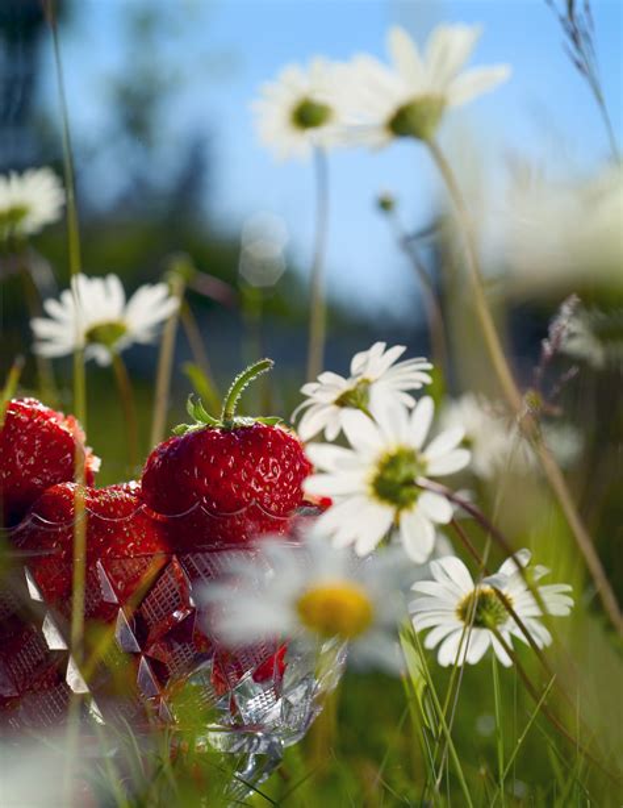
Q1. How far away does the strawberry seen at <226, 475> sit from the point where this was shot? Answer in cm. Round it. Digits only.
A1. 35

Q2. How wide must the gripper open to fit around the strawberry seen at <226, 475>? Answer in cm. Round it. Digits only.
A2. 3

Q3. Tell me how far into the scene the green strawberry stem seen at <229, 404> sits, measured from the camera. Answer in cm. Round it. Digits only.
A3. 37

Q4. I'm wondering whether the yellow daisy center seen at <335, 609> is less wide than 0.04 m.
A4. Yes.

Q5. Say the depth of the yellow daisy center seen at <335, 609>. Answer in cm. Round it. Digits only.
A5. 34

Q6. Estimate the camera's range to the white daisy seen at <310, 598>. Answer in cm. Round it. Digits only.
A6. 33

